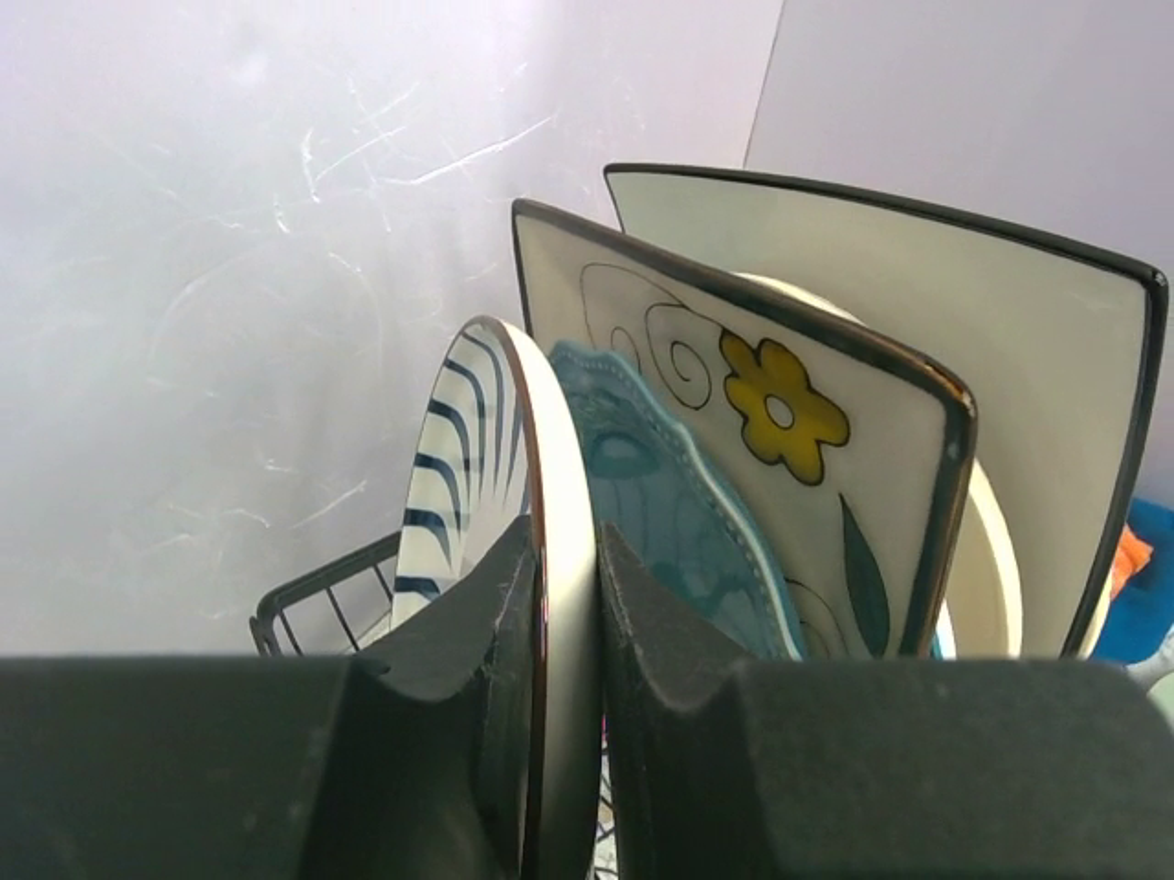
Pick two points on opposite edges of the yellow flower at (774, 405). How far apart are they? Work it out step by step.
Actual span ≈ 4.5 cm
Opposite edges: (720, 341), (823, 462)
Apparent span = √((823 − 720)² + (462 − 341)²) = 159 px
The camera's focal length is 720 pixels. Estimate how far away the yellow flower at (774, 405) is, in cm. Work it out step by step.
Distance = focal length × actual span / apparent span = 720 × 4.5 / 159 = 20.4 cm
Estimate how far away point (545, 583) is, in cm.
11.1
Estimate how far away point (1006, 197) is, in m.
0.525
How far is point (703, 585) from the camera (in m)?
0.209
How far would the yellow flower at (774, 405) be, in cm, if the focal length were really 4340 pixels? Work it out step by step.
Distance = focal length × actual span / apparent span = 4340 × 4.5 / 159 = 122.8 cm
